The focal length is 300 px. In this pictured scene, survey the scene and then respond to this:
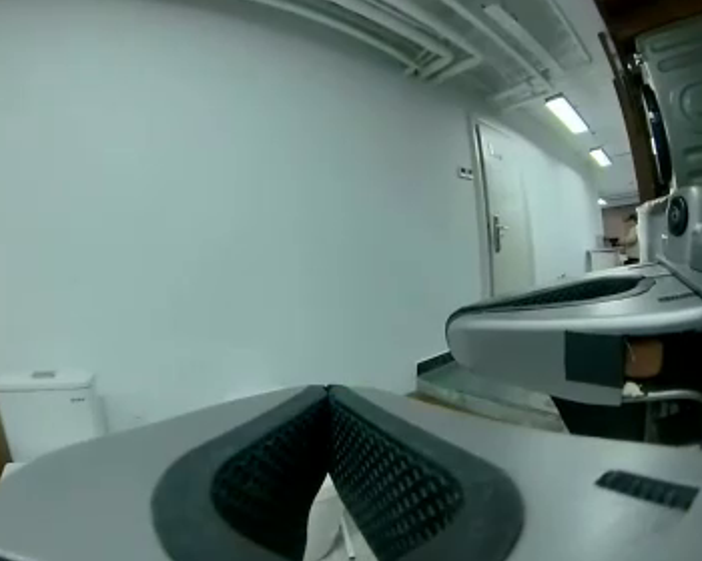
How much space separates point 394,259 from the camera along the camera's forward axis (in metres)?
1.982

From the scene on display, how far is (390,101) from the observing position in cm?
196.3

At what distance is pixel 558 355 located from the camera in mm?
90

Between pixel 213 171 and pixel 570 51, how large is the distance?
11.250ft

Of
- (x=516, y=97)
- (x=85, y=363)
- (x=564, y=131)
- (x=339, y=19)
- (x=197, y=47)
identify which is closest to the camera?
(x=85, y=363)

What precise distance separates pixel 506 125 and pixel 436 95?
1.214 meters

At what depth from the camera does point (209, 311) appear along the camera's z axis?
52.42 inches

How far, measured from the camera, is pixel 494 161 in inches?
107.07

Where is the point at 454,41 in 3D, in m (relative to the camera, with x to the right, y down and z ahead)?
(0.792, -1.702, 1.754)

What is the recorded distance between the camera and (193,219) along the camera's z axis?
126.7 centimetres

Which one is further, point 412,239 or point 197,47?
point 412,239

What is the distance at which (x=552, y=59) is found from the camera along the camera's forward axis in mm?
2071

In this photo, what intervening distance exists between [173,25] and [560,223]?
4.752 meters

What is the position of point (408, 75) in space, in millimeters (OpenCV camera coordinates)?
(488, -1621, 2080)

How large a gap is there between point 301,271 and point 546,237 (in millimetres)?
3300

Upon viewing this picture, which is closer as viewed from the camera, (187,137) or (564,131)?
(187,137)

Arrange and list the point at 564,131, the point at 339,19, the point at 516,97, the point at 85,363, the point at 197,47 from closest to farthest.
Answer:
1. the point at 85,363
2. the point at 197,47
3. the point at 339,19
4. the point at 516,97
5. the point at 564,131

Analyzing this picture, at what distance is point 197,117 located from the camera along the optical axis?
1234 millimetres

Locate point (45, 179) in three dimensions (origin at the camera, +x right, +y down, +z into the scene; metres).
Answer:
(-1.275, -0.387, 0.860)

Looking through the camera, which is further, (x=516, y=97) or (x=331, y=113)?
(x=516, y=97)

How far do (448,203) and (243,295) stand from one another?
1.714m

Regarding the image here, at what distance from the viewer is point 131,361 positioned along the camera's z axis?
3.708 ft

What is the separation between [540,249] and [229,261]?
3439mm
